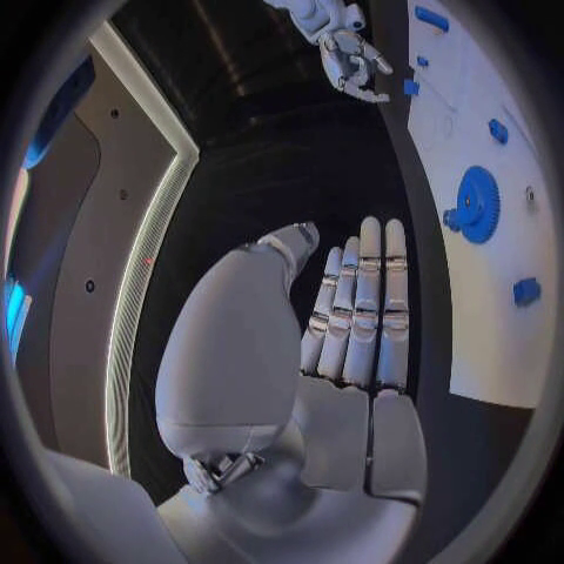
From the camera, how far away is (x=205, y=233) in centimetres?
87.0

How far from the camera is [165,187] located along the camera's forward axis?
1074 millimetres

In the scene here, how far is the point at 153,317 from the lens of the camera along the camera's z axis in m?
0.85

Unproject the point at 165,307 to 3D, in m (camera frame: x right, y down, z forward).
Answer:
(-0.756, 0.128, 0.832)

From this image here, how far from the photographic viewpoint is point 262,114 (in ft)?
3.47

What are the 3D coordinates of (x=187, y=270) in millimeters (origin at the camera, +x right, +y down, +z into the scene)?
(-576, -53, 836)

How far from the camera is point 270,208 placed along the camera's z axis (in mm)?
732

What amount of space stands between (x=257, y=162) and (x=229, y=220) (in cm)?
36.0

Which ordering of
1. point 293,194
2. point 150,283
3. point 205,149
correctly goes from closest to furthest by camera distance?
point 293,194 < point 150,283 < point 205,149

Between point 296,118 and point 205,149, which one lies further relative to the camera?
point 205,149

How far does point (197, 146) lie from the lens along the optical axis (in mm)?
1330

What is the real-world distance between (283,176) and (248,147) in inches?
19.49

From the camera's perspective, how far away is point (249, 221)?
761mm

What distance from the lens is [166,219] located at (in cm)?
109.9

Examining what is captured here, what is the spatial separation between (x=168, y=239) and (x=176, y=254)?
0.801 ft

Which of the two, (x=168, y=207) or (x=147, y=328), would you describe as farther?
(x=168, y=207)

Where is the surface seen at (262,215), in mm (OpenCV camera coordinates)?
(-107, -258, 740)

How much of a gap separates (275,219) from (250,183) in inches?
12.10

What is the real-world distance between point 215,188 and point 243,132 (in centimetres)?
53.9

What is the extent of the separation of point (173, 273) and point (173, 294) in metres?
0.13

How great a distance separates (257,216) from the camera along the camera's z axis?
0.75 metres

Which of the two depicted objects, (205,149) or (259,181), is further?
(205,149)

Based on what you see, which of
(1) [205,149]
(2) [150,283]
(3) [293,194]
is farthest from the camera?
(1) [205,149]
